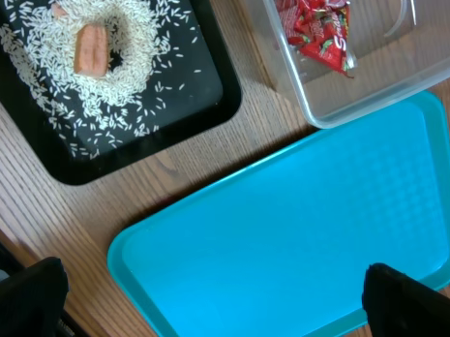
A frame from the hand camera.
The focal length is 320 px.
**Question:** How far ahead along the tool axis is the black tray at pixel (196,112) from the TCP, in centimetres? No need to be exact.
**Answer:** 23 centimetres

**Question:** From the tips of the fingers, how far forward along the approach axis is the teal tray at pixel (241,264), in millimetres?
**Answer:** 224 millimetres

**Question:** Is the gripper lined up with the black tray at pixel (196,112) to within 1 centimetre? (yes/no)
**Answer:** No

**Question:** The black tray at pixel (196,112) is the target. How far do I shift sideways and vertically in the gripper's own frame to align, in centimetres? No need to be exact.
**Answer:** Left: 2 centimetres and down: 2 centimetres

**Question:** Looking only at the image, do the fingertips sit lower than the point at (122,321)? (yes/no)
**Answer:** No

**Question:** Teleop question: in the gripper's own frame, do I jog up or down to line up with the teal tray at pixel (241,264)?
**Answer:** Down

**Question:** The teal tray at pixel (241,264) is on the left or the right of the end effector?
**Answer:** Right

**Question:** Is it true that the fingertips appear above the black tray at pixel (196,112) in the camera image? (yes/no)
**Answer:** No

